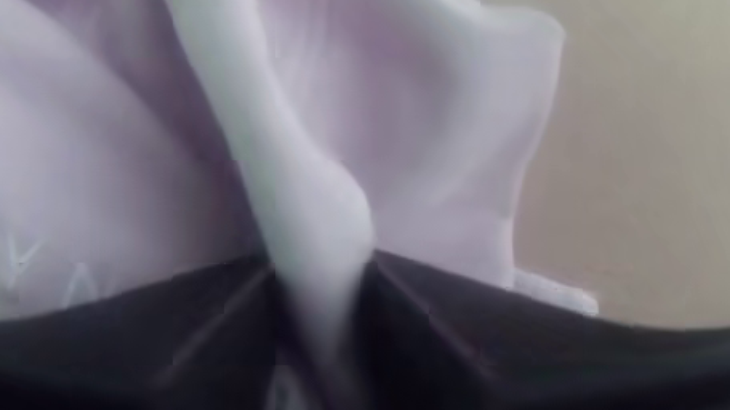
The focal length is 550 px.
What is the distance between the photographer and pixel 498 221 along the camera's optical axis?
0.411ft

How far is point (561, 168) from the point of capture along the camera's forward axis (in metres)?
0.129

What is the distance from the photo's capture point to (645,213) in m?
0.127

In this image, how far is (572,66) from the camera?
131 mm

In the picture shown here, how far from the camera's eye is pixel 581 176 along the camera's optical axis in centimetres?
12.9

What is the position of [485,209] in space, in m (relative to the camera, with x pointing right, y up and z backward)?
(0.027, -0.001, -0.123)

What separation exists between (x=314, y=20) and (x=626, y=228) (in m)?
0.091

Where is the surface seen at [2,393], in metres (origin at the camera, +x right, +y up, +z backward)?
(-0.031, -0.018, -0.039)

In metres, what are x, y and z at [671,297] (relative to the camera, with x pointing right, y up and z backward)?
(0.078, -0.026, -0.124)

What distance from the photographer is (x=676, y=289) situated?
0.408 feet

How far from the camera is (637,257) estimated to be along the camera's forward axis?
12.6 cm

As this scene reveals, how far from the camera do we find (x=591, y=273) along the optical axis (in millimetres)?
127

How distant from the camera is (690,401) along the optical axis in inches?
1.69
